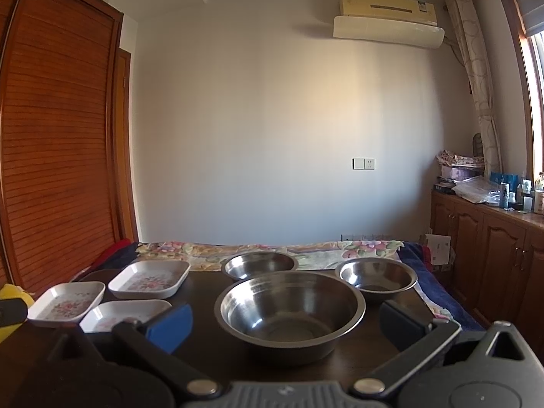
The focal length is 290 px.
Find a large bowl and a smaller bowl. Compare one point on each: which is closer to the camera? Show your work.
Large bowl: pixel (293, 317), depth ≈ 37.8 cm
Smaller bowl: pixel (242, 266), depth ≈ 50.2 cm
Compare the depths: 37.8 < 50.2
Answer: large bowl
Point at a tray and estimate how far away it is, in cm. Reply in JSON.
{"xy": [143, 279], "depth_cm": 51.3}
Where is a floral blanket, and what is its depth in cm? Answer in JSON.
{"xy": [314, 256], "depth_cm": 137.9}
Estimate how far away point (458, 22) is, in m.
1.395
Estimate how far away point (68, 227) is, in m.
0.927
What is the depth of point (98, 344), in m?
0.076
